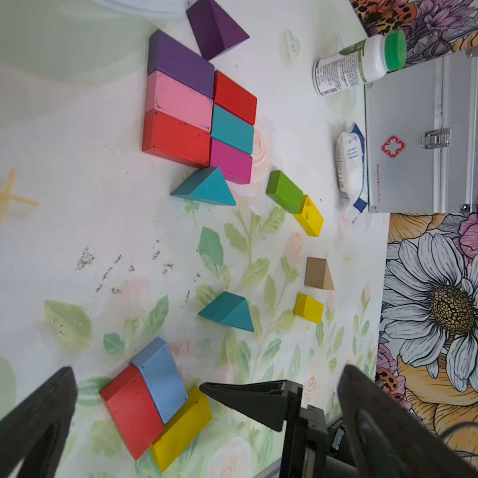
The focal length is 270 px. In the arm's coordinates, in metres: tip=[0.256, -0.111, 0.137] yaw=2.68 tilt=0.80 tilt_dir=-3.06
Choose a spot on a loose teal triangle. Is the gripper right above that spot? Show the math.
Loose teal triangle: at (227, 311)
Going straight down, the gripper lands at: (89, 293)
Offset right in the image ≈ 0.118 m
Offset up in the image ≈ -0.036 m
Image right, in the arm's axes = (cos(yaw), sin(yaw)) = (cos(2.68), sin(2.68)) = (-0.895, 0.445)
Image up, in the arm's axes = (-sin(yaw), cos(yaw)) = (-0.445, -0.895)
Move = offset right × image right + offset up × image up = 0.118 × (-0.895, 0.445) + (-0.036) × (-0.445, -0.895) = (-0.090, 0.085) m
New position = tip + move = (0.256, -0.111) + (-0.090, 0.085) = (0.166, -0.026) m
Length of the move = √((-0.090)² + 0.085²) = 0.124 m
Lined up (within 0.02 m)? 0.124 ≥ 0.02, so no
